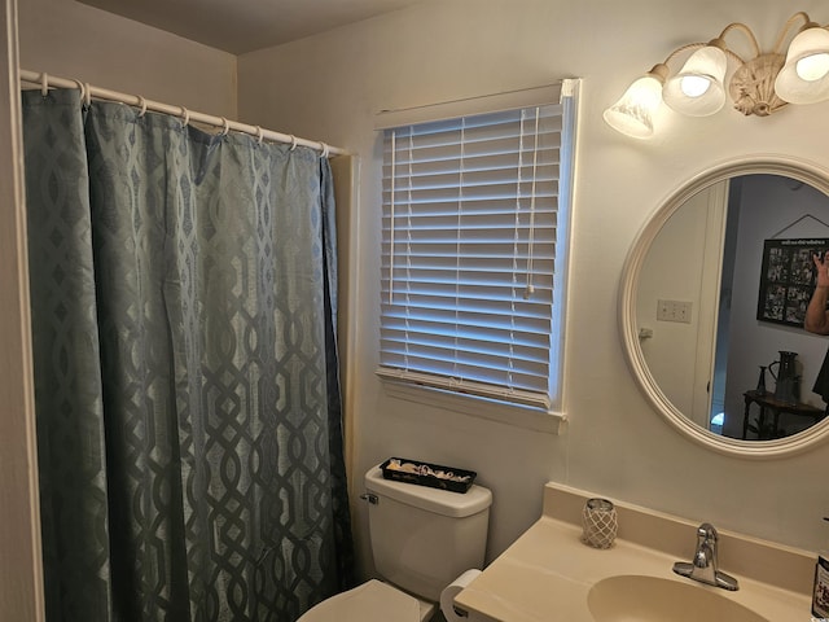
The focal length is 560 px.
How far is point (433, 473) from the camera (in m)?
1.818
